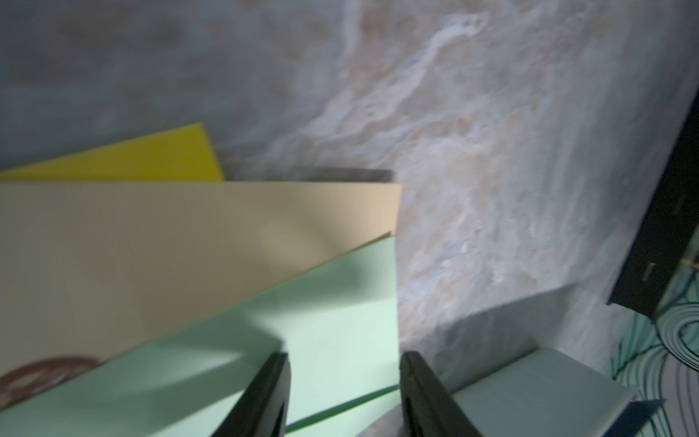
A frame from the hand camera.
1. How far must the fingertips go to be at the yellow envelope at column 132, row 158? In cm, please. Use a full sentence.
The yellow envelope at column 132, row 158 lies roughly 9.2 centimetres from the fingertips.
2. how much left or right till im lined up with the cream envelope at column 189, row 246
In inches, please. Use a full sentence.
The horizontal offset in the image from the tool tip to the cream envelope at column 189, row 246 is 1.9 inches to the left.
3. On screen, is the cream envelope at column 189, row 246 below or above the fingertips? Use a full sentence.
In the image, the cream envelope at column 189, row 246 is above the fingertips.
